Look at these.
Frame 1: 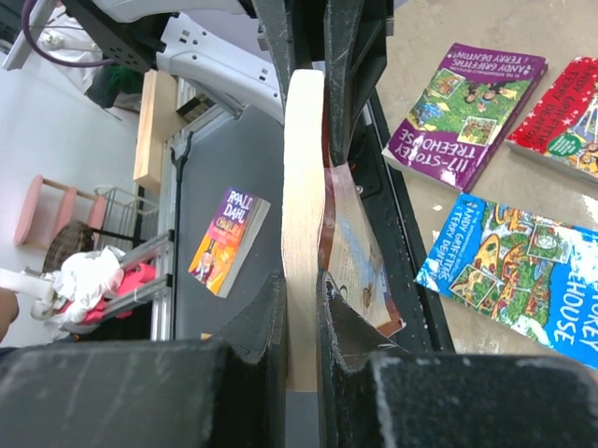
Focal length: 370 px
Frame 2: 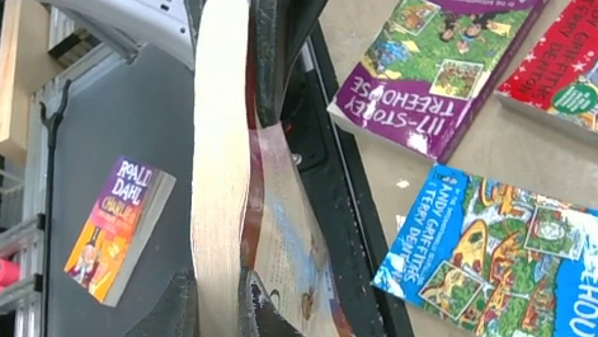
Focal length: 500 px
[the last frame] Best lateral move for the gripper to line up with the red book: right.
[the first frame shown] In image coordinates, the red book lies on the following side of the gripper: right.
